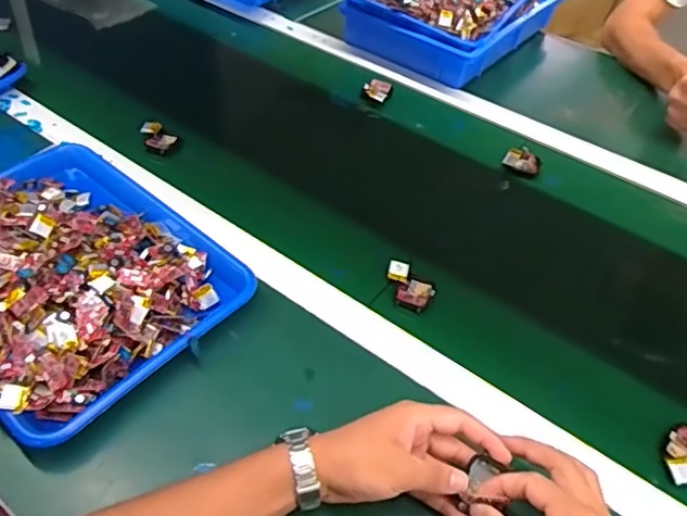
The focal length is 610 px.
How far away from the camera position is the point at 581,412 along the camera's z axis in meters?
0.571

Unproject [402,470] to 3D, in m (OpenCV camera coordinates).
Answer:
(0.041, 0.149, 0.429)

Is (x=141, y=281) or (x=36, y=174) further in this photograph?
(x=36, y=174)

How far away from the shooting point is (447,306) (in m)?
0.616

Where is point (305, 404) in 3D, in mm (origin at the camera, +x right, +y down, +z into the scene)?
(-34, 128, 528)

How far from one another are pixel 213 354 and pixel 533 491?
0.282 metres

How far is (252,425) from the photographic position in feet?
1.674

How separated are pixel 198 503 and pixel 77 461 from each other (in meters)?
0.138

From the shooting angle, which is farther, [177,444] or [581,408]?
[581,408]

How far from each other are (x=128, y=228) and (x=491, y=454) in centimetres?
40.5

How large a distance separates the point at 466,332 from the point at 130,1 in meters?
1.134

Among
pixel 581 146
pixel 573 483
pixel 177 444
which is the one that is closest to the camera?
pixel 573 483

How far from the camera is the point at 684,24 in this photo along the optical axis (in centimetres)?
105.4

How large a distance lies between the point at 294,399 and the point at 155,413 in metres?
0.118

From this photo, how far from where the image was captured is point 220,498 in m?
0.407

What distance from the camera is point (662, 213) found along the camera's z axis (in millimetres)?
763

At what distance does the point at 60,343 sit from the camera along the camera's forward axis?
19.55 inches

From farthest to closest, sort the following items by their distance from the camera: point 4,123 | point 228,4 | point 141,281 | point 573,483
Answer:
point 228,4
point 4,123
point 141,281
point 573,483

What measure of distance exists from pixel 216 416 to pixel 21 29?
1.382 m

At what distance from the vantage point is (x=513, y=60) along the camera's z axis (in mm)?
1021

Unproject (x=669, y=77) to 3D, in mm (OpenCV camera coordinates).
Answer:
(458, -254, 877)

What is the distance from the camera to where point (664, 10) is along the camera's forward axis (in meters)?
0.987
